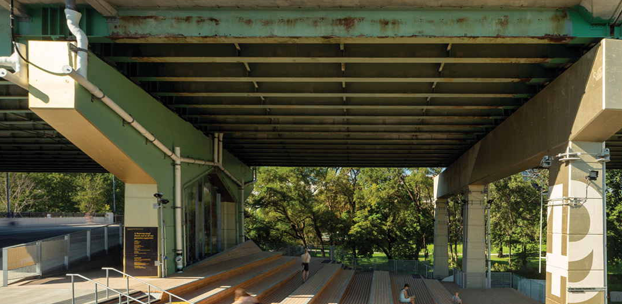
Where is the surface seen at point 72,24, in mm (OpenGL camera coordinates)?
(-5114, 2752, -10094)

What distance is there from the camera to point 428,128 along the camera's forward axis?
774 inches

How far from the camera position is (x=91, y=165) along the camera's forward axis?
3074 centimetres

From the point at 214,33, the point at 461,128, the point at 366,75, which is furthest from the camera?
the point at 461,128

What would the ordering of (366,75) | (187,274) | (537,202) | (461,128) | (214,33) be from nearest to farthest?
(214,33) → (366,75) → (187,274) → (461,128) → (537,202)

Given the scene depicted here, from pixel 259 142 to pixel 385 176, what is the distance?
22.6m

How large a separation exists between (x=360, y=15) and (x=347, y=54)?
1.76 metres

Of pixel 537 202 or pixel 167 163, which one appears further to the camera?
pixel 537 202

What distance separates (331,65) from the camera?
44.2 ft

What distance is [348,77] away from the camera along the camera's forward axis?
1342 cm

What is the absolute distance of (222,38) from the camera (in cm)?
1088

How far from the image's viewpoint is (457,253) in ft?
203

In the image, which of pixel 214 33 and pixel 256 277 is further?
pixel 256 277

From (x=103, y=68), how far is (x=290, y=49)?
4.70 meters

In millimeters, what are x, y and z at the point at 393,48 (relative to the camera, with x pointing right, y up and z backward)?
(2184, 2737, -12067)

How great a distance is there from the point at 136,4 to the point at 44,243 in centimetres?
935

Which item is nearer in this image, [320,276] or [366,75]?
[366,75]

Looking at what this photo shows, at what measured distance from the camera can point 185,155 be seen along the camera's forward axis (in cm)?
1781

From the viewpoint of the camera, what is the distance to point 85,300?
36.4 feet

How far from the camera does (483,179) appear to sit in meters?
21.2

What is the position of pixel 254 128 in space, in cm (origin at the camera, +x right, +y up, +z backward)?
(-249, 108, -2084)

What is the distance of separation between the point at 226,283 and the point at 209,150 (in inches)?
294

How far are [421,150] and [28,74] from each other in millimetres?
19411
